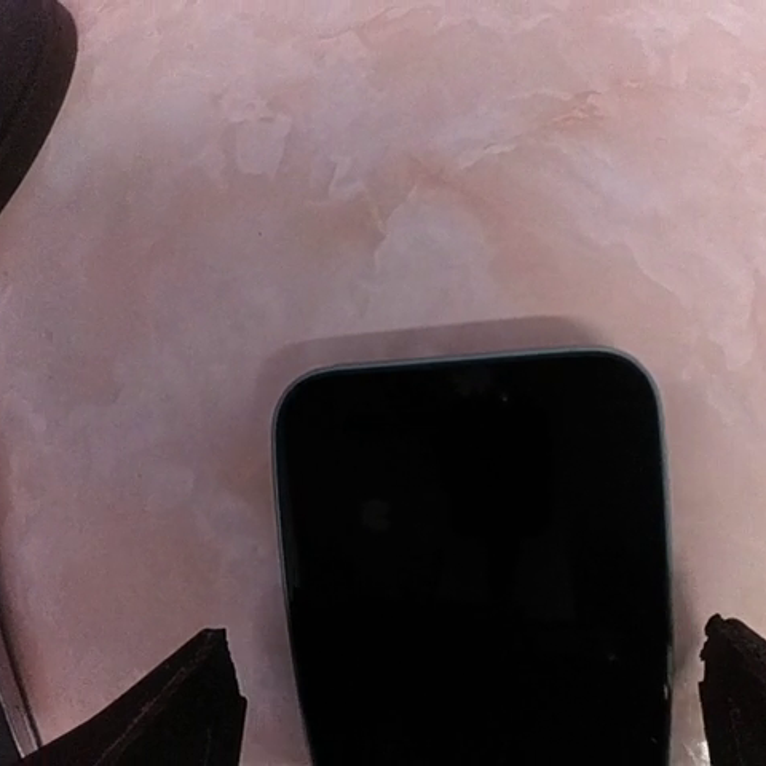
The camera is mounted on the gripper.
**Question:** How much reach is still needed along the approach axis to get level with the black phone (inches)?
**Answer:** 0.4 inches

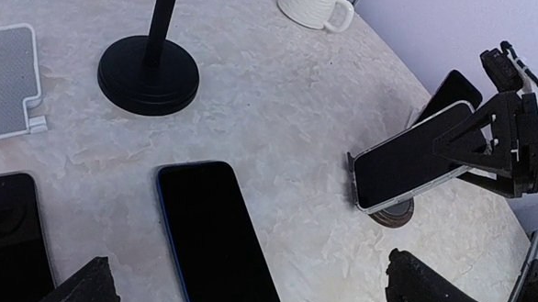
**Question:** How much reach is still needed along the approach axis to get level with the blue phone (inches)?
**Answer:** 4.4 inches

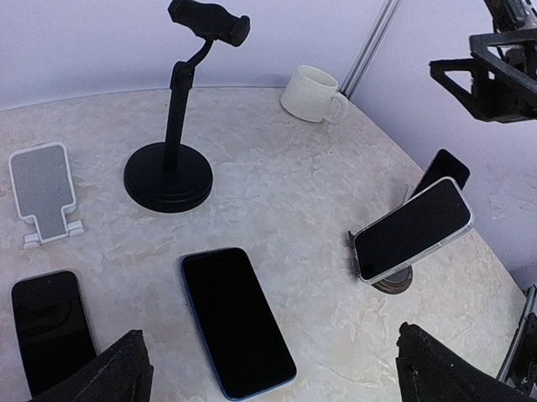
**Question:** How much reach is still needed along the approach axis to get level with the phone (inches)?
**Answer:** 7.7 inches

